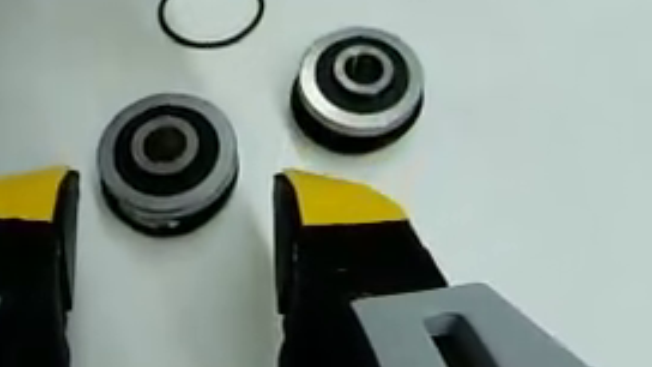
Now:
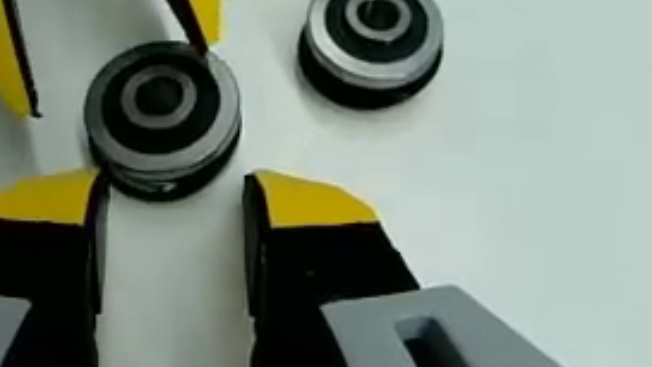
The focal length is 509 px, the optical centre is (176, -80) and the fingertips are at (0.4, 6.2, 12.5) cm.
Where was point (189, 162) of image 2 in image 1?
[193, 202]
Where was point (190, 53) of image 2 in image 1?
[191, 105]
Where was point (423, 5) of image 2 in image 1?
[405, 60]
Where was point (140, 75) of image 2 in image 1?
[147, 125]
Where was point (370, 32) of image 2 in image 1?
[356, 86]
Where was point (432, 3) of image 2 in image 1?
[414, 57]
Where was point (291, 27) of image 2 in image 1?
[284, 79]
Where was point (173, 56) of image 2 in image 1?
[177, 107]
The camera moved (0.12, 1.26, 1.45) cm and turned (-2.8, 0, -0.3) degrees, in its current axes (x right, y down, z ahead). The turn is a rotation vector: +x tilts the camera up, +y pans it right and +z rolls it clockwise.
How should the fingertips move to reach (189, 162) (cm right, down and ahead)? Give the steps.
In image 1: (193, 202)
Lens distortion: too large to triangulate
Depth ~ 11.5 cm
Right of the camera ~ 0.3 cm
Down from the camera ~ 5.9 cm
Offset = (right, down, depth) - fingertips = (0.3, 5.9, 11.5) - (0.4, 6.2, 12.5) = (-0.1, -0.3, -1.0) cm
If I closed now, would that point be between the fingertips? yes
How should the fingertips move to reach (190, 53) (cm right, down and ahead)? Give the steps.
In image 1: (191, 105)
Lens distortion: too large to triangulate
Depth ~ 13.6 cm
Right of the camera = (x - centre x) * depth / focal length = (190 - 176) * 13.6 / 509 = 0.4 cm
Down from the camera = (y - centre y) * depth / focal length = (53 - (-80)) * 13.6 / 509 = 3.6 cm
Offset = (right, down, depth) - fingertips = (0.4, 3.6, 13.6) - (0.4, 6.2, 12.5) = (0.0, -2.6, 1.1) cm
If I closed now, would that point be between the fingertips? no
